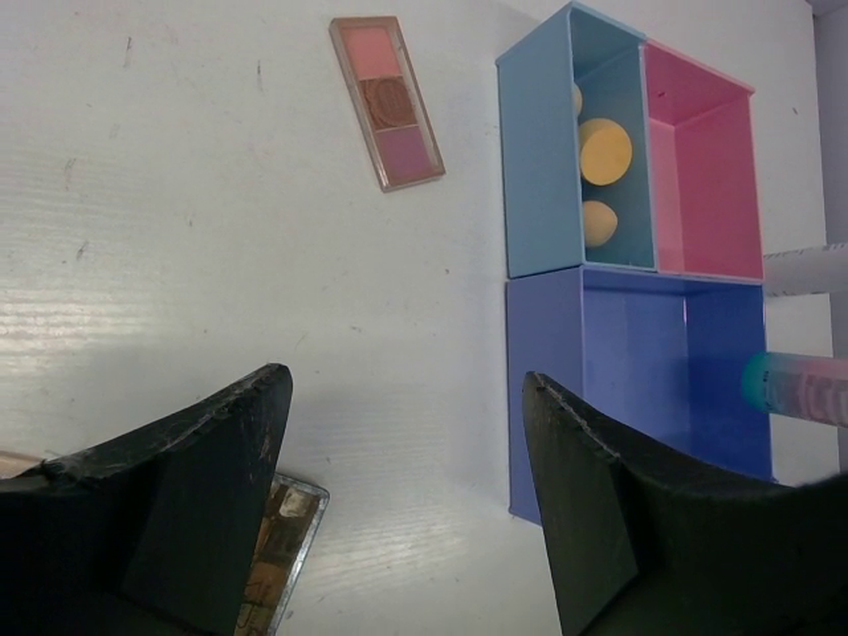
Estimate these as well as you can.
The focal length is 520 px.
Which way, and how far, should the hand shift sideways to be centered on the multicolour palette near (375,62)? Use millimeters. -> left by 26
If we only count the gripper's forward direction, how far is the multicolour palette near (375,62) from the fingertips? Use millimeters. -> 247
